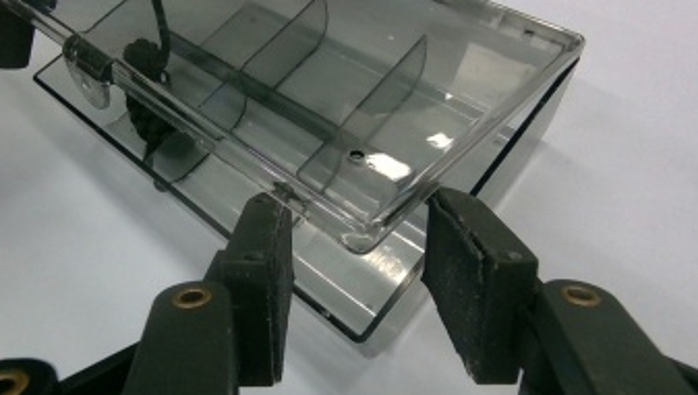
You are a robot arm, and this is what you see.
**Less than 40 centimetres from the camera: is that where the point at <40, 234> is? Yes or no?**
yes

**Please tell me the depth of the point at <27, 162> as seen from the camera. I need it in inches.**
About 9 inches.

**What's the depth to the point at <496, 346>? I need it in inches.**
Looks like 3 inches.

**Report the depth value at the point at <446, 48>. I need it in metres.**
Approximately 0.20 metres.

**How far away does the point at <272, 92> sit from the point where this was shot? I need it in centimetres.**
The point at <272, 92> sits about 19 centimetres away.

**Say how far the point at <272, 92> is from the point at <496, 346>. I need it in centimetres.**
approx 15 centimetres

